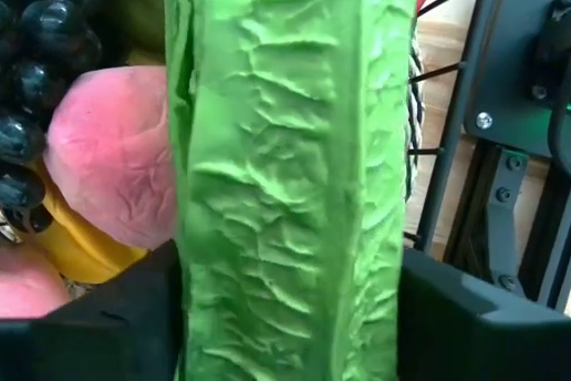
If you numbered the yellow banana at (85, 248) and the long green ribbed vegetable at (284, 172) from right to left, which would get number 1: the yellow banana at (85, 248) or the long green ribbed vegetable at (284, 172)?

the long green ribbed vegetable

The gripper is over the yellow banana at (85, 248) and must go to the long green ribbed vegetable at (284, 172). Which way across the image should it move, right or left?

right

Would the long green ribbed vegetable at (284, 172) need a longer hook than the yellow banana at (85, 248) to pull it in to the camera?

no

